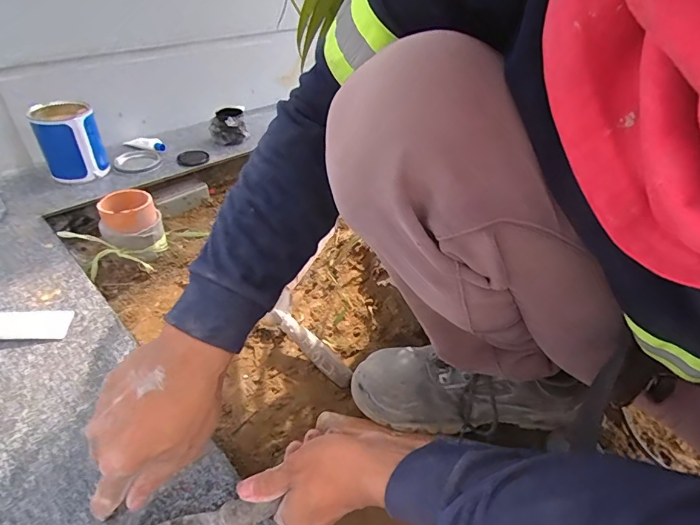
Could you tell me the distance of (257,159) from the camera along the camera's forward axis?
12.82 inches

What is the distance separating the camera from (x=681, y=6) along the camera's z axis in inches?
4.65

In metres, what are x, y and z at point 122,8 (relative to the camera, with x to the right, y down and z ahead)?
(-0.413, -0.461, 0.768)

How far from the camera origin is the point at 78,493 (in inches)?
14.80

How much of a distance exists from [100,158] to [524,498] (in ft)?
3.00

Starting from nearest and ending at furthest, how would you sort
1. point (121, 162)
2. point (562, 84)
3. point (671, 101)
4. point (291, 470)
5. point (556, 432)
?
point (671, 101)
point (562, 84)
point (291, 470)
point (556, 432)
point (121, 162)

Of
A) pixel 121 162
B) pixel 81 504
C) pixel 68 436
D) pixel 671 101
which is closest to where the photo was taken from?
pixel 671 101

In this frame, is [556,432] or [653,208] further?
[556,432]

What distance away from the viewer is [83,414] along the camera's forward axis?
0.44 meters

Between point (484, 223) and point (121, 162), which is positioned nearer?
point (484, 223)

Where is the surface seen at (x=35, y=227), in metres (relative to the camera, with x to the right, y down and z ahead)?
(-0.515, -0.057, 0.693)

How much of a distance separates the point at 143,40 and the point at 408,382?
0.88 meters

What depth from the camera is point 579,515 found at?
0.692 ft

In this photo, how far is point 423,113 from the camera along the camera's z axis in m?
0.21

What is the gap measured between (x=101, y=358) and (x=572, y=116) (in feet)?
1.71

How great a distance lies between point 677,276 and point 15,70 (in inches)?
41.50

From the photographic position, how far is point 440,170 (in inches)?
8.42

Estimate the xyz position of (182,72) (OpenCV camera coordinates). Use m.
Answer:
(-0.392, -0.445, 0.990)

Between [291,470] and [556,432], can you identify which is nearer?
[291,470]

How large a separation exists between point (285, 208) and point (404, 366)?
11.14 inches

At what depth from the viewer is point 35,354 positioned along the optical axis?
19.38 inches

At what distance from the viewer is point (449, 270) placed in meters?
0.26

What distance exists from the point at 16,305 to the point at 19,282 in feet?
0.17
